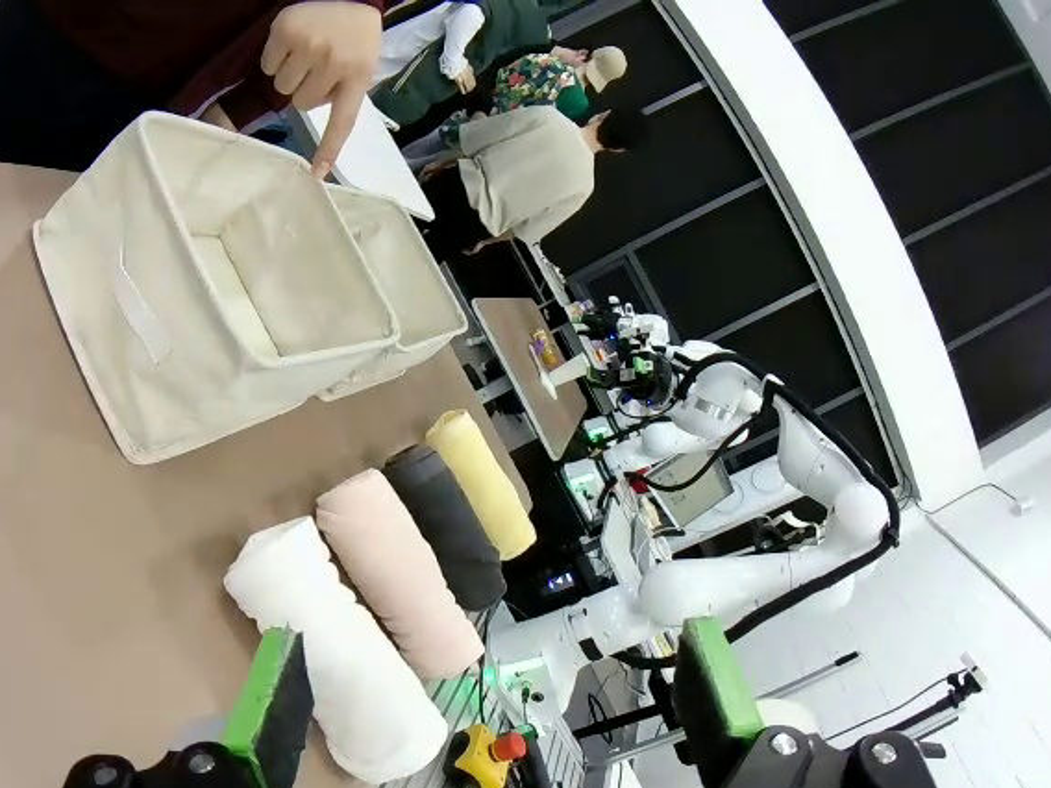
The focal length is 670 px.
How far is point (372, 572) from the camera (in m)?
0.593
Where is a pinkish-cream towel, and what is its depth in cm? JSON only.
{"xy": [387, 559], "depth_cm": 59.6}
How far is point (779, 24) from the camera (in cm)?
353.2
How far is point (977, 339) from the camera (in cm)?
359.9
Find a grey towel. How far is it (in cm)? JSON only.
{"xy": [417, 472], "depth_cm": 72.8}
